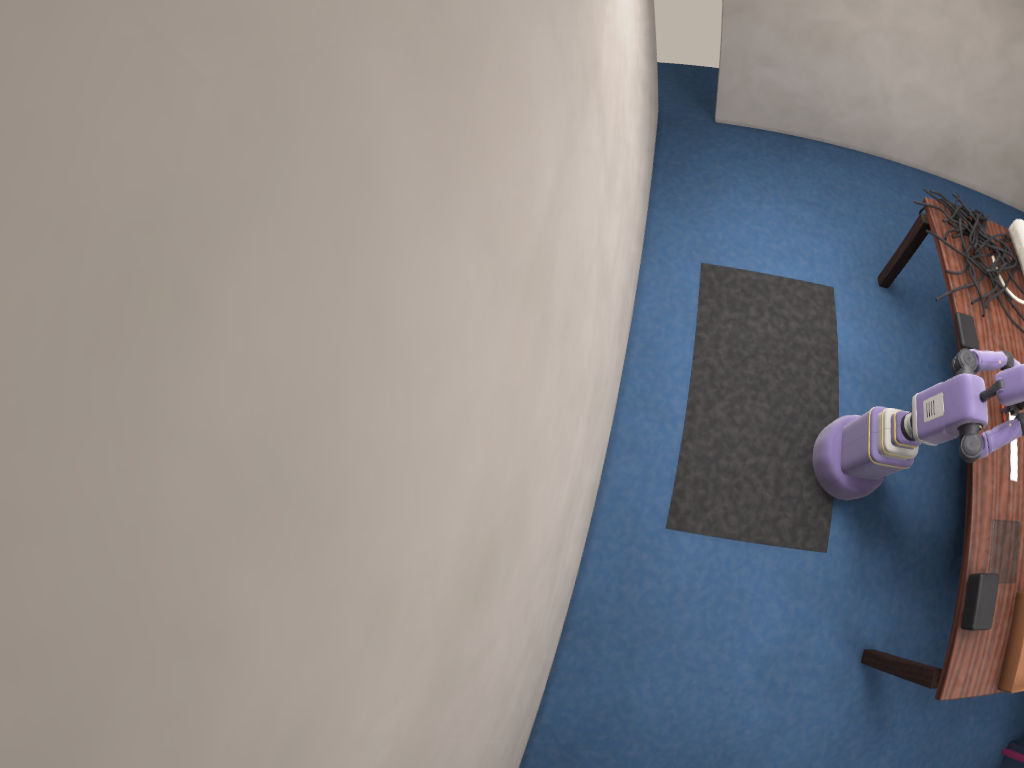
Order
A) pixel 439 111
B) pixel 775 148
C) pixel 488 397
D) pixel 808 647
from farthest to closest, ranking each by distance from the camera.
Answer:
1. pixel 775 148
2. pixel 808 647
3. pixel 488 397
4. pixel 439 111

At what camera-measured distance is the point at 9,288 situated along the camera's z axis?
0.079m

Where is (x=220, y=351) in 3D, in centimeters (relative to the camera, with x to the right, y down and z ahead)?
(-13.3, -1.5, 17.8)

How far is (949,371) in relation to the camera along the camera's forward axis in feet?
6.268

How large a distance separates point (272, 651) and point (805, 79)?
391.4 centimetres

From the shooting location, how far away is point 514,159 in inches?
18.64

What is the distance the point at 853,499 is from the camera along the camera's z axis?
1.874 m

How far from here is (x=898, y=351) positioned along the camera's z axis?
2059mm

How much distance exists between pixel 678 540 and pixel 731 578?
34.5cm

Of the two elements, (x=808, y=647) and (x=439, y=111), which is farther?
(x=808, y=647)

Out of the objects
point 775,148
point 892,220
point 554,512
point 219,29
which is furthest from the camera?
point 775,148

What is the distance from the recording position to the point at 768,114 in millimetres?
2732

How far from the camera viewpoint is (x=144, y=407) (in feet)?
0.466

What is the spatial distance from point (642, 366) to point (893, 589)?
76.28 inches

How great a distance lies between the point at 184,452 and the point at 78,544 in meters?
0.066

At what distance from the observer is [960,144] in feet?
6.495

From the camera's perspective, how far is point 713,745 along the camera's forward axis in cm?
159.9

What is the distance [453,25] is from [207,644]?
464 mm

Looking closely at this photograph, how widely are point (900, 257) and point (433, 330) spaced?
2.920 m

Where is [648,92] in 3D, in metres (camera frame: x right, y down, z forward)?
(0.773, -1.650, 2.124)

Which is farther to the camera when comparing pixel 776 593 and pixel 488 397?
pixel 776 593

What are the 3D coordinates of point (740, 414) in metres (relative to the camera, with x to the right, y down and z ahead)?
(1.212, 0.162, 2.198)

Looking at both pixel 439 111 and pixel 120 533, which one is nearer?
pixel 120 533
